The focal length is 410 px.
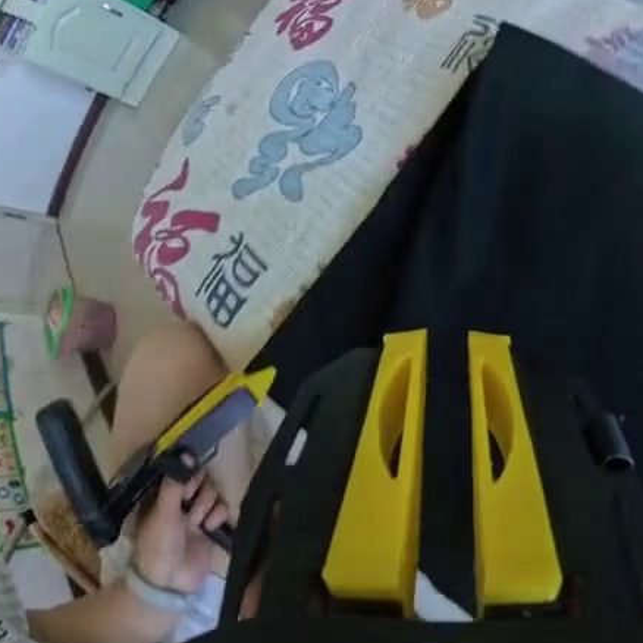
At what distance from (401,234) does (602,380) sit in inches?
6.75

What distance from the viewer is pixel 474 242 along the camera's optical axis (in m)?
0.245

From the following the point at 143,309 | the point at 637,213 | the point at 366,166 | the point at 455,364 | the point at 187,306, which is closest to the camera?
the point at 637,213

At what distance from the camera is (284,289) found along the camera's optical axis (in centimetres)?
36.3

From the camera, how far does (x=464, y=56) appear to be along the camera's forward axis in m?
0.274

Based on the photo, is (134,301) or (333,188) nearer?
(333,188)

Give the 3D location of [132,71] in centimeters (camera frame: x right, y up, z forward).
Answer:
(-88.2, 105.7, 156.5)

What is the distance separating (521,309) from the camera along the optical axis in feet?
0.744

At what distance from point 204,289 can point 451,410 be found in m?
0.277

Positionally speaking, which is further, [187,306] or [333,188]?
[187,306]

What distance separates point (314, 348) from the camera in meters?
0.320

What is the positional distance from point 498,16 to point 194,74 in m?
1.551

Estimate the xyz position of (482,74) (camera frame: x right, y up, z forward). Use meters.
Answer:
(0.100, 0.173, 0.240)

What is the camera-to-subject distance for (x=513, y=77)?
227 millimetres

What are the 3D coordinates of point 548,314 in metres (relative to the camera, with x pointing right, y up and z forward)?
(0.133, 0.005, 0.216)

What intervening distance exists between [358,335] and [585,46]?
0.273m

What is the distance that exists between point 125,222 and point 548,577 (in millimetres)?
1842

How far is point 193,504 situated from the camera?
30.4cm

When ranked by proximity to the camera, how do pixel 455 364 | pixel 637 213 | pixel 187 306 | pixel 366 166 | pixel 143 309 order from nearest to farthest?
1. pixel 637 213
2. pixel 455 364
3. pixel 366 166
4. pixel 187 306
5. pixel 143 309

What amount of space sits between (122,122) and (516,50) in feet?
6.774

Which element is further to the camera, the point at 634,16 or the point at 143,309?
the point at 143,309

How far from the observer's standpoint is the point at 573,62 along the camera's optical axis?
0.674ft

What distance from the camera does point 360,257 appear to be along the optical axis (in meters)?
0.309
